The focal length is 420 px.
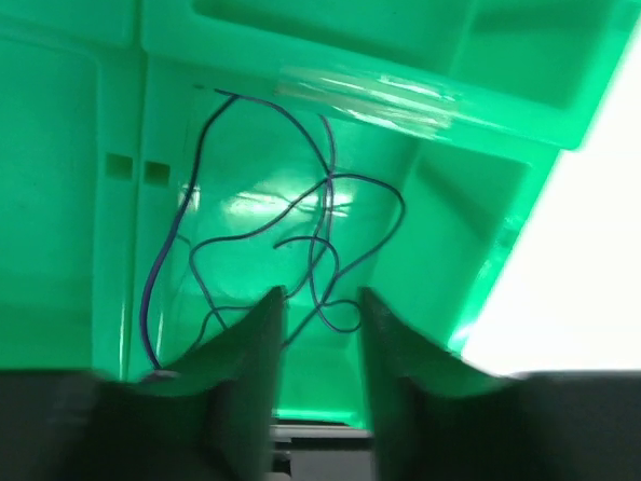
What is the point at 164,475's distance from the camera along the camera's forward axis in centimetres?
4.7

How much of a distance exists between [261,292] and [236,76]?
14.2cm

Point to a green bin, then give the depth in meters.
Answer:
(65, 196), 0.188 meters

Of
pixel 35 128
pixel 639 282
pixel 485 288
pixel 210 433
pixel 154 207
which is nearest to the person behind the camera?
pixel 210 433

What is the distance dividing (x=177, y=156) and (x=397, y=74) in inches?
2.35

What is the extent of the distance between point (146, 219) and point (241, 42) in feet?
0.178

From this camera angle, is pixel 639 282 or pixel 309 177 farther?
pixel 639 282

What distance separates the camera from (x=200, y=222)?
20.1 cm

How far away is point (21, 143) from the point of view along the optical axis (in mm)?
175

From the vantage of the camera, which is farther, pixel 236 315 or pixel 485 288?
pixel 236 315

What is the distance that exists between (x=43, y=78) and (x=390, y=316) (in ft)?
0.526

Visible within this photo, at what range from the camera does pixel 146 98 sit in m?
0.103

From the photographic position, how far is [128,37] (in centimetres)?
9.2

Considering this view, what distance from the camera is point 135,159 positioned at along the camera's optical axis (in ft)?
0.362

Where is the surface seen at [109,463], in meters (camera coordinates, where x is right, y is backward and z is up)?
(-0.018, -0.036, -0.019)

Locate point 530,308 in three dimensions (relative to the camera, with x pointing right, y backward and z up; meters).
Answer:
(0.132, -0.264, -0.043)

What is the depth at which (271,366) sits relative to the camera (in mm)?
107

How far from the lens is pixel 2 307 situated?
206mm
